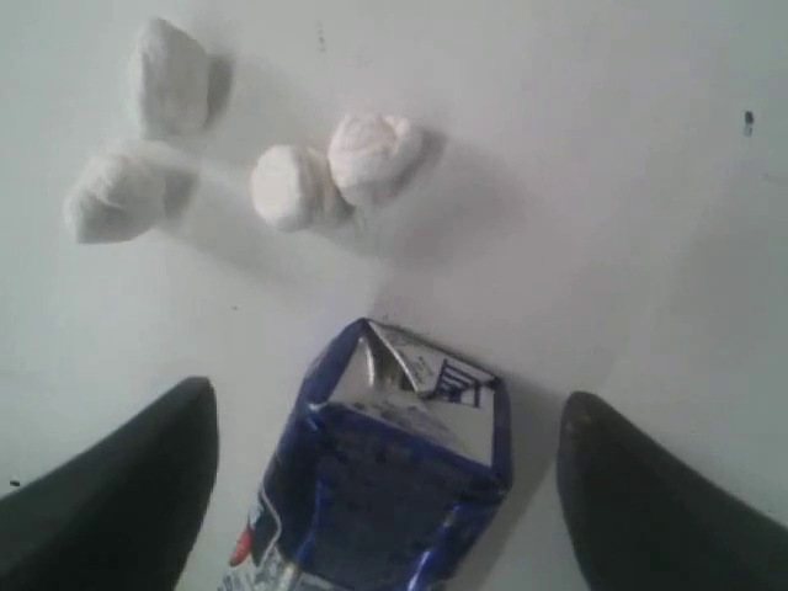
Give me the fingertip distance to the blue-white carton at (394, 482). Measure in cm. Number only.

1.0

